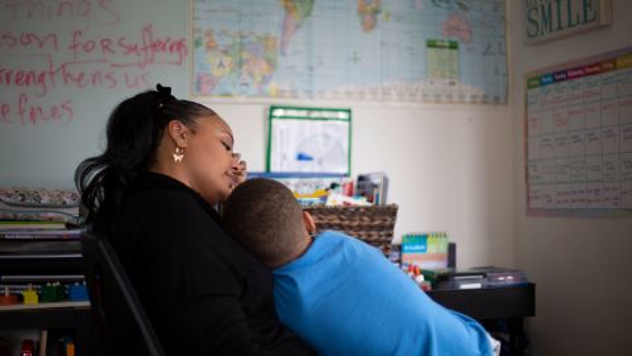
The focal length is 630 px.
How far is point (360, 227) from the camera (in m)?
2.273
